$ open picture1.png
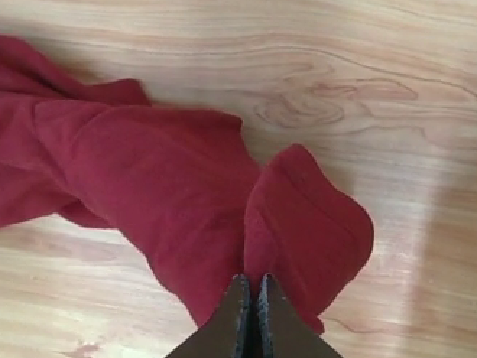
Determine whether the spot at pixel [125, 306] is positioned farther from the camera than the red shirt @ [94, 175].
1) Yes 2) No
1) Yes
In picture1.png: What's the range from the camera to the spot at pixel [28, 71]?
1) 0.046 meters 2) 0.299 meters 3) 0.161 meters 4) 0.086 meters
2) 0.299 meters
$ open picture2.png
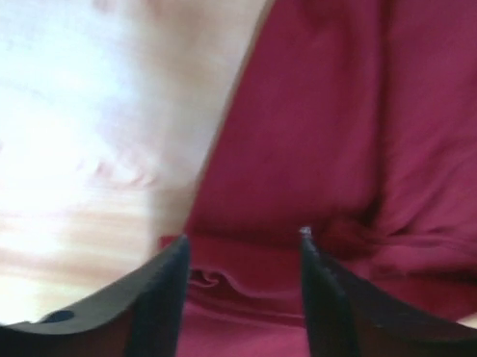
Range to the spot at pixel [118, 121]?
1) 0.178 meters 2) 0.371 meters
1) 0.178 meters
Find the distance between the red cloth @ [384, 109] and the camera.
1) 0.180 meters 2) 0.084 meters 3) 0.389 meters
1) 0.180 meters
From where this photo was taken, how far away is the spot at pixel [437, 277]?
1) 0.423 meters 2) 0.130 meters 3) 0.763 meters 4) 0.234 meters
4) 0.234 meters
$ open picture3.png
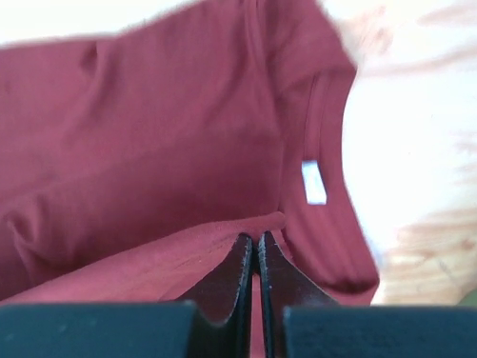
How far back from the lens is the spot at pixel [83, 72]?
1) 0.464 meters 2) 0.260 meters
2) 0.260 meters
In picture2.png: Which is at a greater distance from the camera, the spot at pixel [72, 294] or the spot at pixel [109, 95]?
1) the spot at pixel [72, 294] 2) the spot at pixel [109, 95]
1) the spot at pixel [72, 294]
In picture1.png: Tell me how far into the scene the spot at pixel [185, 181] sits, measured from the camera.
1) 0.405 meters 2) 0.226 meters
2) 0.226 meters
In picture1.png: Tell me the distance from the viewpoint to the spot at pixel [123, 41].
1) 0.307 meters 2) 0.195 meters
1) 0.307 meters
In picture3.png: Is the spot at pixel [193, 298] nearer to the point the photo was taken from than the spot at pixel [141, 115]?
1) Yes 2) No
1) Yes
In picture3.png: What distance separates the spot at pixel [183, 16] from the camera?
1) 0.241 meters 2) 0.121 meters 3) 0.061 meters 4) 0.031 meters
1) 0.241 meters
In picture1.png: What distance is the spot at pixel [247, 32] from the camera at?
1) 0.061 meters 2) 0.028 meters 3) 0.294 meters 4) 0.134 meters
3) 0.294 meters
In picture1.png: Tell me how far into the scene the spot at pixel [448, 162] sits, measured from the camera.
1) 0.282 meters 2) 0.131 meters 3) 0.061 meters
1) 0.282 meters
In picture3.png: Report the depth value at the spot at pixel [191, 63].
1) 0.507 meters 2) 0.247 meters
2) 0.247 meters
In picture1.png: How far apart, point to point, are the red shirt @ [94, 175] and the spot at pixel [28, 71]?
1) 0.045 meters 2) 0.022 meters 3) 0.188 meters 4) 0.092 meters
4) 0.092 meters
